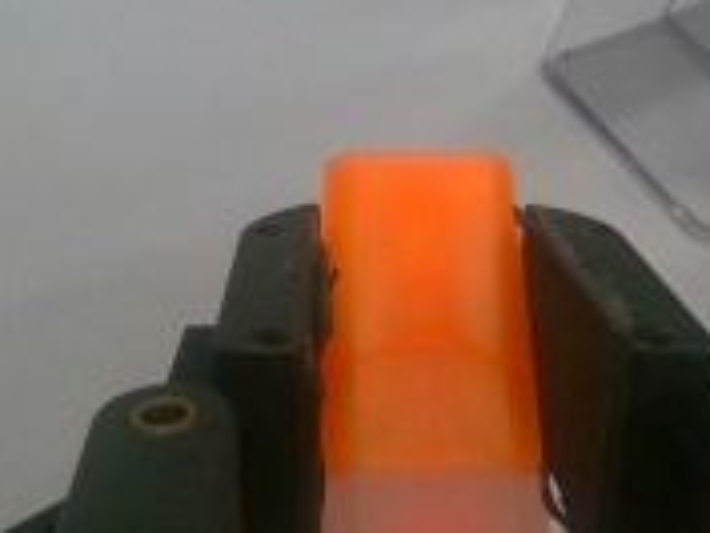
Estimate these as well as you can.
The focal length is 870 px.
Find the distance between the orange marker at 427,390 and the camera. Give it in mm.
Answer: Roughly 94 mm.
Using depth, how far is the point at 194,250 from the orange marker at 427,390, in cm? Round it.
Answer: 8 cm or so.
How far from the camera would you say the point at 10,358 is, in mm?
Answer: The depth is 140 mm.
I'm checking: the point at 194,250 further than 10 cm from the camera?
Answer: yes
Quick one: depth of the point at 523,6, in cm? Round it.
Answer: 21 cm.
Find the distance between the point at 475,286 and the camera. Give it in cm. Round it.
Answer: Depth: 10 cm.
